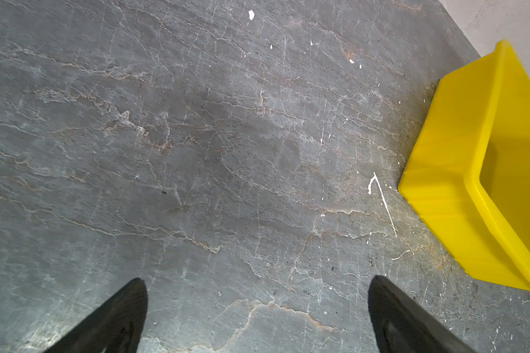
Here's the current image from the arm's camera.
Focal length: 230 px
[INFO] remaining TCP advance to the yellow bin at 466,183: 11.7 cm
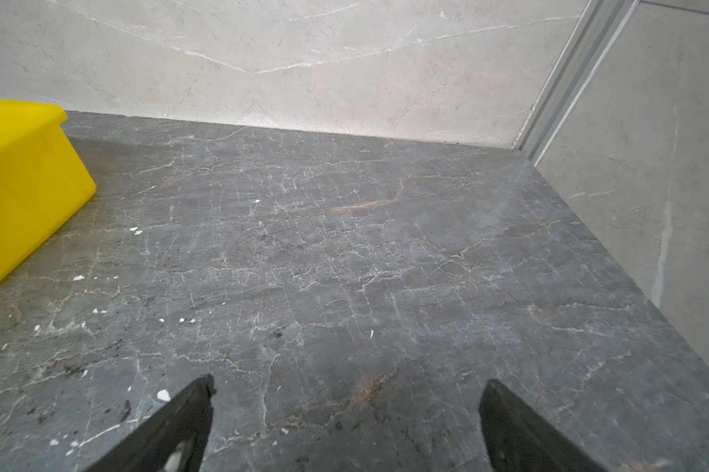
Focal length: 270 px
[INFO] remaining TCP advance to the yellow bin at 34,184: 15.0 cm
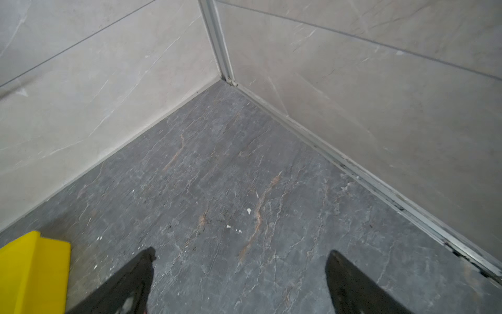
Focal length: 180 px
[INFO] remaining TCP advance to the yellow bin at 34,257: 13.9 cm
